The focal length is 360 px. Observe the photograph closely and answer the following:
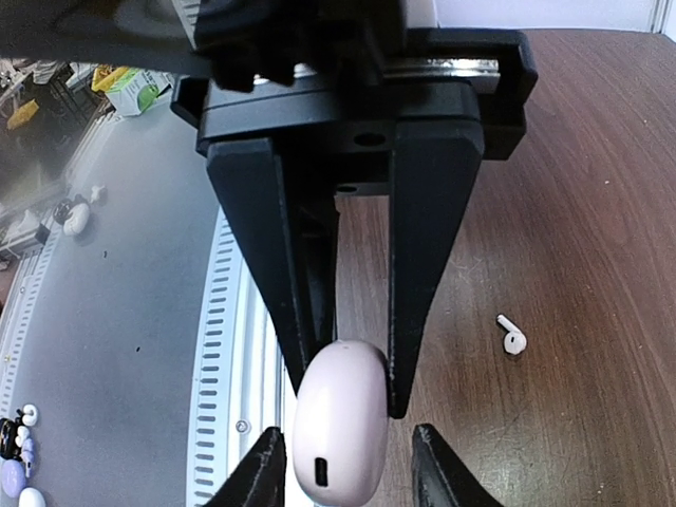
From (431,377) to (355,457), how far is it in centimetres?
19.0

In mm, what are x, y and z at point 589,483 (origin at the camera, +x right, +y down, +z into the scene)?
(172, 162, 172)

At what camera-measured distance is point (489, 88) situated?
78mm

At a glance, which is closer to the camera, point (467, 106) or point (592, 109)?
point (467, 106)

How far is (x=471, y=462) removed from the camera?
20.6cm

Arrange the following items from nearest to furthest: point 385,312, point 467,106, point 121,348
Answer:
point 467,106, point 385,312, point 121,348

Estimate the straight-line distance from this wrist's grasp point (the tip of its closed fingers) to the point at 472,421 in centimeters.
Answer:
17.0

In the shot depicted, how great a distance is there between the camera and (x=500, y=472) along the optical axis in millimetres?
196

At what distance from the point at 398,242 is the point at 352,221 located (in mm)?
259

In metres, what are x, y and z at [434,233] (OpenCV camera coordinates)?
(0.020, -0.004, 0.078)

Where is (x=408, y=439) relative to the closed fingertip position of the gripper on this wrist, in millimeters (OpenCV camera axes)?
(44, 78, 133)

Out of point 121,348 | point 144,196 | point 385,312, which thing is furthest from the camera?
point 144,196

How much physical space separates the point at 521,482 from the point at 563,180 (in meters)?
0.277

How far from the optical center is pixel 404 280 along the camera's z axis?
8.2 centimetres

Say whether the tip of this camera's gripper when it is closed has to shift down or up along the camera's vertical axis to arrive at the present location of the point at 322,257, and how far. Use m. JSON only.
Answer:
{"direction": "up", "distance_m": 0.052}

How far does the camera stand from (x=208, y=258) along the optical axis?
1.160 ft

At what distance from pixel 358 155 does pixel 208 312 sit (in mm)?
259

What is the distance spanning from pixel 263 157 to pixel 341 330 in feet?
0.722

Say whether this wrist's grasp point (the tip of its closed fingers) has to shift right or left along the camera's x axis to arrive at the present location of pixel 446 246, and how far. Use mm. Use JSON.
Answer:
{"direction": "right", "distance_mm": 21}

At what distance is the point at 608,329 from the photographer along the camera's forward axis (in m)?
0.226

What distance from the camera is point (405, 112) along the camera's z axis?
73 millimetres

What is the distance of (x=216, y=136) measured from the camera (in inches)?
3.21

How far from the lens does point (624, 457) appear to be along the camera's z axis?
0.172m

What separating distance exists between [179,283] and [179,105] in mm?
294

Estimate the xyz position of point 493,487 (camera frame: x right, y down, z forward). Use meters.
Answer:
(0.102, 0.160, 0.192)

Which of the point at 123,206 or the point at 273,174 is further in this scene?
the point at 123,206

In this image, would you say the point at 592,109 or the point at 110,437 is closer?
the point at 110,437
